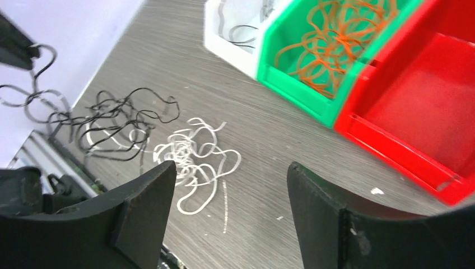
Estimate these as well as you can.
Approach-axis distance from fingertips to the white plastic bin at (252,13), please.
About 13.1 inches along the axis.
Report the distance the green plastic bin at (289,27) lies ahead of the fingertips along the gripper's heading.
8.2 inches from the fingertips.
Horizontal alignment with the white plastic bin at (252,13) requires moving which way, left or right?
Easy: right.
